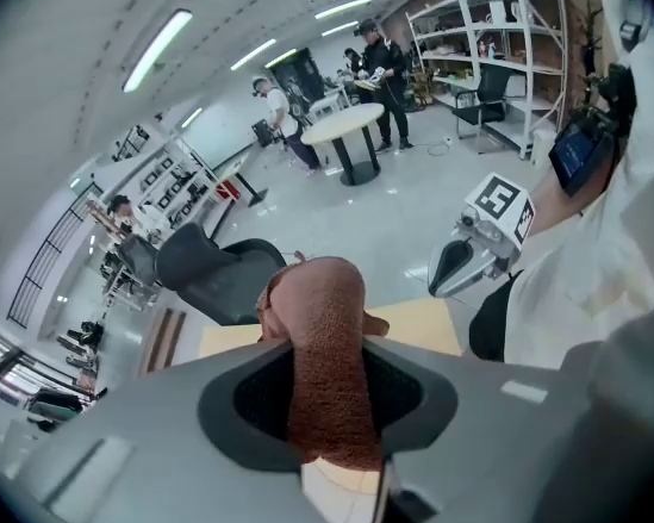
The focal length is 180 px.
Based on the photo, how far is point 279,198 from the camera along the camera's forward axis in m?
2.751

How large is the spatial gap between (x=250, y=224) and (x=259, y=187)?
1194 millimetres

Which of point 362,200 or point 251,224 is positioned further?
point 251,224

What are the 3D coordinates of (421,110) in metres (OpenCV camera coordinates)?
(1.858, -2.893, 2.569)

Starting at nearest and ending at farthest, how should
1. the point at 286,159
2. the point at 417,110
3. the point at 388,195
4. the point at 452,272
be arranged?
the point at 452,272 → the point at 388,195 → the point at 417,110 → the point at 286,159

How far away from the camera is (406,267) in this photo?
4.383 feet

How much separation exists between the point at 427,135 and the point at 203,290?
10.185 ft

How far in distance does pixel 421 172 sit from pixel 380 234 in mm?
962

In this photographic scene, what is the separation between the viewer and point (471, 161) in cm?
151.4

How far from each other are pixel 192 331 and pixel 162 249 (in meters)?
2.109

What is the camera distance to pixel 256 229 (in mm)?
2541

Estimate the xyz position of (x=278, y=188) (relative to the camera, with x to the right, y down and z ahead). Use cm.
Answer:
(-87.0, -129.2, 297.0)

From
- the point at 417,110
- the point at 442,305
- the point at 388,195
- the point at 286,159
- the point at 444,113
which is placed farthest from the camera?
the point at 286,159

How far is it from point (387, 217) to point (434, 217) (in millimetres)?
429

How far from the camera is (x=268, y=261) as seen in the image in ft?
1.697

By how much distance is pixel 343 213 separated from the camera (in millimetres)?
1936

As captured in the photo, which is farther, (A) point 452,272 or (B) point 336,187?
(B) point 336,187

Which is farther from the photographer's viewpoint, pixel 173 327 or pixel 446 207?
pixel 173 327

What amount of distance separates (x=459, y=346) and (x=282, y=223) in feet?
7.502

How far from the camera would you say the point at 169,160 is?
2.191 meters

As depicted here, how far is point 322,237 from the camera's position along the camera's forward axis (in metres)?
1.884

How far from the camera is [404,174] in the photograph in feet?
6.078

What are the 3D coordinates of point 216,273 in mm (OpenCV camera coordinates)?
(-360, 43, 530)
